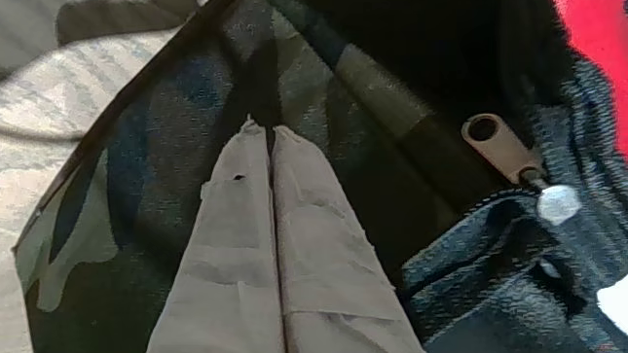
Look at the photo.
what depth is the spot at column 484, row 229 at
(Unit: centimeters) 14.8
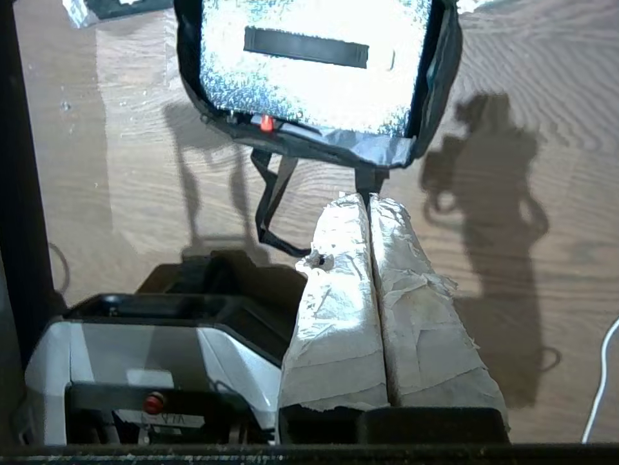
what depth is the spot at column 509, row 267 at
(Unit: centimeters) 64.5
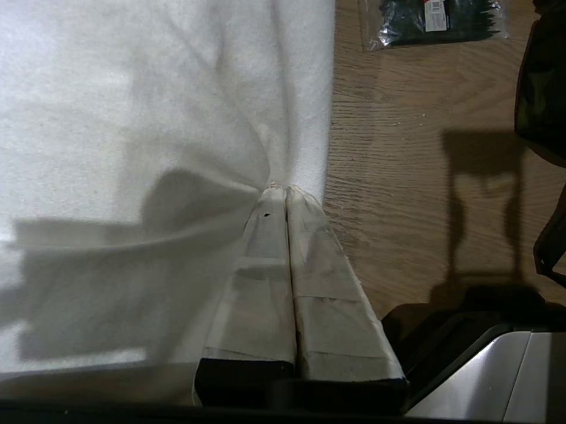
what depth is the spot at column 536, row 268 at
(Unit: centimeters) 63.8
